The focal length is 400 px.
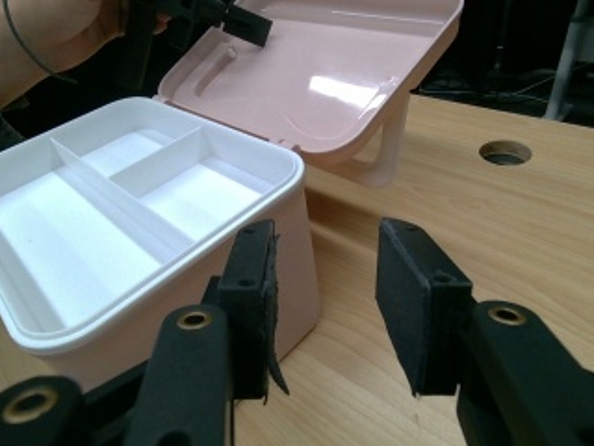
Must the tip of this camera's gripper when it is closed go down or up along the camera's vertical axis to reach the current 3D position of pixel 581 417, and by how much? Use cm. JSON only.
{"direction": "down", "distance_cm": 1.7}

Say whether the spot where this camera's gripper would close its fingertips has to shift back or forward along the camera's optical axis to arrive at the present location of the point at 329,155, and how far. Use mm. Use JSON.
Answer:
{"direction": "forward", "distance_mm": 144}

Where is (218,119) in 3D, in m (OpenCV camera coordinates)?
(-0.064, -0.083, 0.325)

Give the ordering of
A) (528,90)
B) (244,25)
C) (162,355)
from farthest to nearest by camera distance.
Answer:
(528,90), (244,25), (162,355)

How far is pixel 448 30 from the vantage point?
27.5 cm

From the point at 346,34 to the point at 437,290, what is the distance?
0.315 metres

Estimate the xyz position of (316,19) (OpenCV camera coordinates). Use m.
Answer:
(0.017, -0.182, 0.360)

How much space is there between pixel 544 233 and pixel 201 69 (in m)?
0.327

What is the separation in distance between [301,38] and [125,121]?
0.551 feet

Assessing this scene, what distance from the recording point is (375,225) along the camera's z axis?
0.366 m

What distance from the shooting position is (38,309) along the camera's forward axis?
20.0cm

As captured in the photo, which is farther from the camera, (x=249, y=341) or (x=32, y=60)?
(x=32, y=60)

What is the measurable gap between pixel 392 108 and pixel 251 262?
21.6 cm

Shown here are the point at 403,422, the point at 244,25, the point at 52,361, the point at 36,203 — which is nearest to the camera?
the point at 52,361

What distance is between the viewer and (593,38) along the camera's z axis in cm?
138.9

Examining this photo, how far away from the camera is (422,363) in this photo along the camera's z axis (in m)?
0.076

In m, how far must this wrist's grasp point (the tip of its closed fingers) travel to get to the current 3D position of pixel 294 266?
0.133

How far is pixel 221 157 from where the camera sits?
11.08 inches

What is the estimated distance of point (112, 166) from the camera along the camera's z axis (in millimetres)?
303

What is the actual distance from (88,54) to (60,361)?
0.898ft

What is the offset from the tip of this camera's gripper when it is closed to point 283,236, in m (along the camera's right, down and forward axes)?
(-0.016, 0.001, 0.112)

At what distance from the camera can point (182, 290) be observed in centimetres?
17.9

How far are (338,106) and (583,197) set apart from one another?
9.35 inches

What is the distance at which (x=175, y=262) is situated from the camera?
0.173 meters

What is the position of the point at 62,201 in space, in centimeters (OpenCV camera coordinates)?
(-16.3, -1.5, 27.7)

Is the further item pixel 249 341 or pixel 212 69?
pixel 212 69

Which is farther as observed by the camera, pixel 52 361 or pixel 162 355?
pixel 52 361
